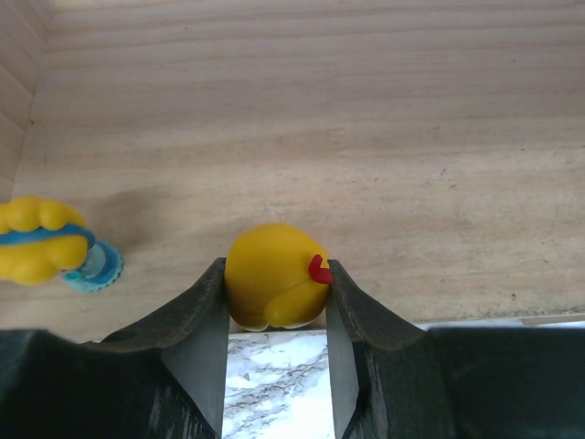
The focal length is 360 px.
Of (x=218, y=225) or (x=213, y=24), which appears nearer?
(x=218, y=225)

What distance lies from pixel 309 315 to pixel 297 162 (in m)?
0.09

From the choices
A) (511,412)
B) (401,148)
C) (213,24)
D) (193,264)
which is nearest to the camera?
(511,412)

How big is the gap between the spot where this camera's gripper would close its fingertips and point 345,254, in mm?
34

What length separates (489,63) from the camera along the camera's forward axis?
0.666ft

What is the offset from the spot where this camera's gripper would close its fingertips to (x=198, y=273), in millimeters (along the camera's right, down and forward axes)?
(-37, 4, 13)

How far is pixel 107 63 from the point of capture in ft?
0.66

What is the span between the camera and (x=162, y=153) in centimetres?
18.2

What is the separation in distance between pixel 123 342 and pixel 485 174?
0.18 m

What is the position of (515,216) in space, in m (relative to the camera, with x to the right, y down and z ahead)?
(0.107, -0.003, 0.172)

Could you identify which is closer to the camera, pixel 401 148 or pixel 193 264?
pixel 193 264

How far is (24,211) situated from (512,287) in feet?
0.64

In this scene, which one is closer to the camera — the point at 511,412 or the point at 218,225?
the point at 511,412

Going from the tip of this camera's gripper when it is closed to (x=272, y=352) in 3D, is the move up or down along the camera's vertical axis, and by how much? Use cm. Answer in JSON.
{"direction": "down", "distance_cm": 10.9}

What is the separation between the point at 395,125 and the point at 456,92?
4.2 centimetres

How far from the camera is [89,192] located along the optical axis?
0.572ft

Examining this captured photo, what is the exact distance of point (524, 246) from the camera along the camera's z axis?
168mm

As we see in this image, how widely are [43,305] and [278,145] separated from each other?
0.13m

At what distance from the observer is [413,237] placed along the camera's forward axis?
0.17 metres

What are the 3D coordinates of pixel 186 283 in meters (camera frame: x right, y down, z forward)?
(-0.049, 0.028, 0.160)

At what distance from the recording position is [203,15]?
0.21 metres

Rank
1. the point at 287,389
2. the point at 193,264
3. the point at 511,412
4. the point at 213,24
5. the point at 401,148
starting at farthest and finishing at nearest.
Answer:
1. the point at 287,389
2. the point at 213,24
3. the point at 401,148
4. the point at 193,264
5. the point at 511,412

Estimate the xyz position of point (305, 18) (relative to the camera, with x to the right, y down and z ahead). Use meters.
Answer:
(0.006, -0.121, 0.213)

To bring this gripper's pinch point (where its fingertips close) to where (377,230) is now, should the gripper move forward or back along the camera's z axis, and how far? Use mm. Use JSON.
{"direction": "forward", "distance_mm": 20}

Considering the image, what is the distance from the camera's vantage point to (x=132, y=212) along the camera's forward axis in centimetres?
17.1

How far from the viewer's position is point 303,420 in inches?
13.10

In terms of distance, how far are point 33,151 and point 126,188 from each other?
0.182 feet
